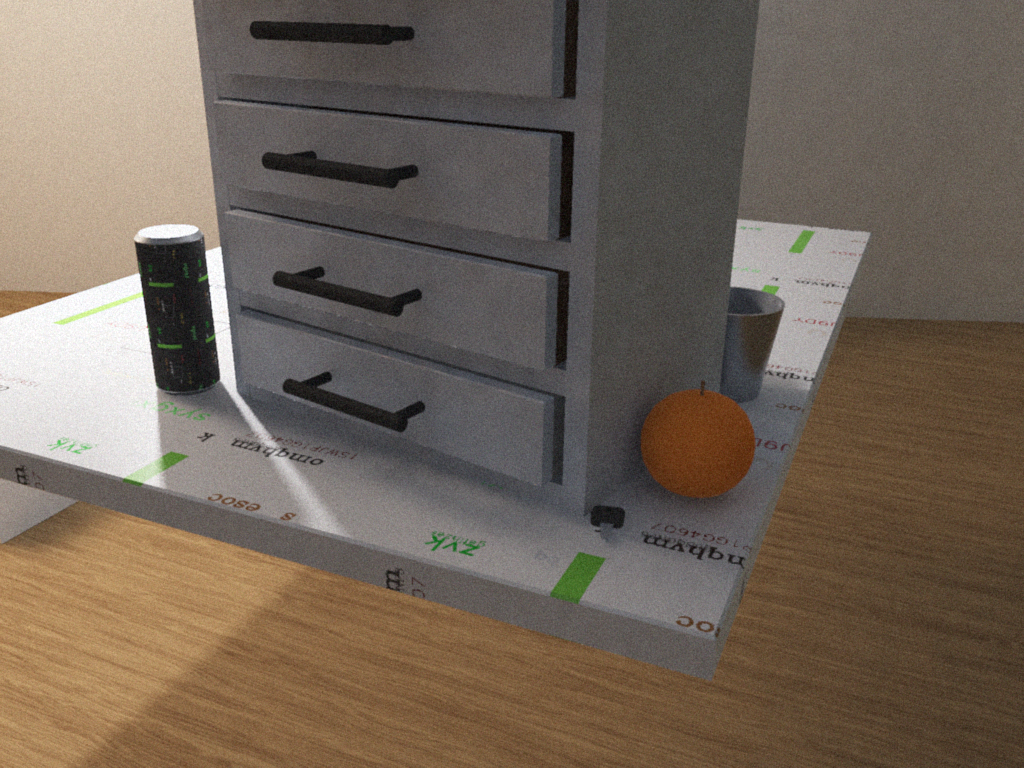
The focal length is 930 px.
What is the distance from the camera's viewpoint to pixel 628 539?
0.573 meters

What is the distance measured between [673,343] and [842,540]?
1289 millimetres

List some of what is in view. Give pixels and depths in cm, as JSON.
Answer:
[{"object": "can", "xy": [178, 308], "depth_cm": 74.2}]

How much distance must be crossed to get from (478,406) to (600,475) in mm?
91

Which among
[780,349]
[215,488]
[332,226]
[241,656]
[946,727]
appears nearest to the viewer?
[215,488]

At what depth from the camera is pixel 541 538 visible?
1.881 ft

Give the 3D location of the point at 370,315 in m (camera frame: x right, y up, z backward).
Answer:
(-0.098, 0.047, -0.640)

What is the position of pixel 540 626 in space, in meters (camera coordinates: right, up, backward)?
(0.016, -0.139, -0.531)

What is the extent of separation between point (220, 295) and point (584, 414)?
606 mm

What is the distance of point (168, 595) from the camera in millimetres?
1596

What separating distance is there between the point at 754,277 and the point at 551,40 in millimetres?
692

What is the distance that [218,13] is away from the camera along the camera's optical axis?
2.093 feet

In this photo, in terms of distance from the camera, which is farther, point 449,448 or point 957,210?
point 957,210

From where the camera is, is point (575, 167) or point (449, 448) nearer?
point (575, 167)

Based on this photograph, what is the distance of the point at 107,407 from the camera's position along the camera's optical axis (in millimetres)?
750

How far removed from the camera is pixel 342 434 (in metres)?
0.708

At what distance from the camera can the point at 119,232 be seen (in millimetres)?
3131

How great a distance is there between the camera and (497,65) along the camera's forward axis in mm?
518
